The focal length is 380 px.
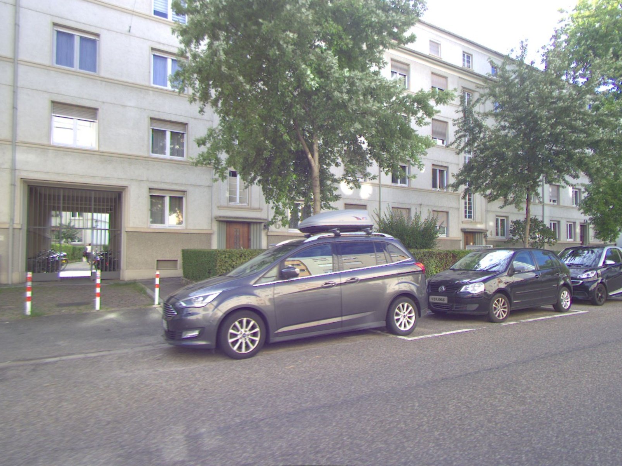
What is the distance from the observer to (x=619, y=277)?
1058cm

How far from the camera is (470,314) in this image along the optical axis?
804cm

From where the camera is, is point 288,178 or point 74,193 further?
point 74,193

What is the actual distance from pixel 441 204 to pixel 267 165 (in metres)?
16.4

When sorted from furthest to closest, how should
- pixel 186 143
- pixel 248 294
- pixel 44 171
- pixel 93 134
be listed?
pixel 186 143 → pixel 93 134 → pixel 44 171 → pixel 248 294

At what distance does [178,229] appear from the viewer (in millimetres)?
17194

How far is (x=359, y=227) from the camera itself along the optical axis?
262 inches

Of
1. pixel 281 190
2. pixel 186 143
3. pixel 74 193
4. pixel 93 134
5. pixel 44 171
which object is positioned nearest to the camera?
pixel 281 190

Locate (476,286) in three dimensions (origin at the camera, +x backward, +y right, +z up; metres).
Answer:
(-7.45, 3.24, -1.00)

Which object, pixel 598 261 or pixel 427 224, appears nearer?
pixel 598 261

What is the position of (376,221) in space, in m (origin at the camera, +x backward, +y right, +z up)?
(-19.23, 3.32, 0.55)

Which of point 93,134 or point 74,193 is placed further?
point 74,193

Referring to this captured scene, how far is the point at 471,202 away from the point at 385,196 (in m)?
8.65

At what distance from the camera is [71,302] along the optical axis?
972 centimetres

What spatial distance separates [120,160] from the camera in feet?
53.0

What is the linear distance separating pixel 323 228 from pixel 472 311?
3.33 m

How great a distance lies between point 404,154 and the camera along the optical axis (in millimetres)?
11140

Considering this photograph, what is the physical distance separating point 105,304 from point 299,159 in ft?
23.9

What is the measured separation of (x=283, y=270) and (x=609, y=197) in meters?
25.5

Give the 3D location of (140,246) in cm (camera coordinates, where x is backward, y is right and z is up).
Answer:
(-1645, -729, -56)

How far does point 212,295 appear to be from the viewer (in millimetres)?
5018

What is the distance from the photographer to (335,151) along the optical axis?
11745 millimetres

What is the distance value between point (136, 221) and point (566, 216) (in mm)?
35253
